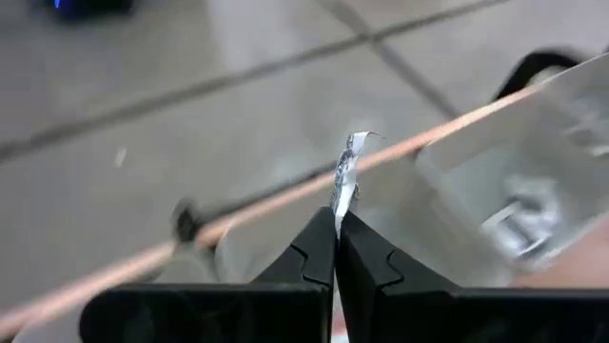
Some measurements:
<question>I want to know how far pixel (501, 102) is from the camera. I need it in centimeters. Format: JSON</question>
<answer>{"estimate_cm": 34.0}</answer>
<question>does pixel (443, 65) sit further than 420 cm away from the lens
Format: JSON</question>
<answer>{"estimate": false}</answer>
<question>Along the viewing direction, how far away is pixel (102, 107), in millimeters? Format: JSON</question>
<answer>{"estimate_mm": 1649}</answer>
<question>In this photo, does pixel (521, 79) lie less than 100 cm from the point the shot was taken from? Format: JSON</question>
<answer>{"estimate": true}</answer>
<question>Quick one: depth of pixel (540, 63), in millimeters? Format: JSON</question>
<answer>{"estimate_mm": 461}</answer>
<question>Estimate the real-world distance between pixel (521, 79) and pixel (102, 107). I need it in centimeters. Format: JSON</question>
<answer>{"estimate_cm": 186.7}</answer>
